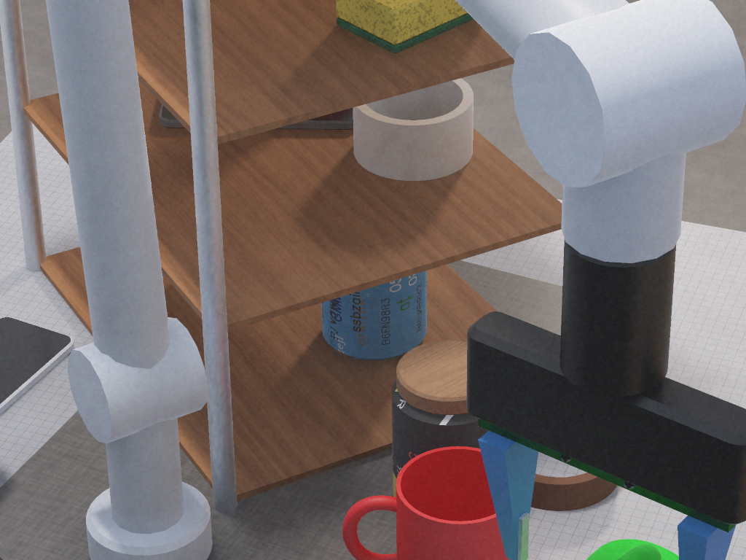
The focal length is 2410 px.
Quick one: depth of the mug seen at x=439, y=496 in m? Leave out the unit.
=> 1.67
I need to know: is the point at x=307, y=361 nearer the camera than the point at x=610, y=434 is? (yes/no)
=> No
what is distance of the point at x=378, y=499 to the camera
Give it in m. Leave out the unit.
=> 1.62
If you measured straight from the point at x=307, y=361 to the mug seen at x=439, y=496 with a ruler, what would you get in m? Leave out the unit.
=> 0.25
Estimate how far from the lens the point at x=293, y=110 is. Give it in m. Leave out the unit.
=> 1.60
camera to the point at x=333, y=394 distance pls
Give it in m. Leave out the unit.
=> 1.84
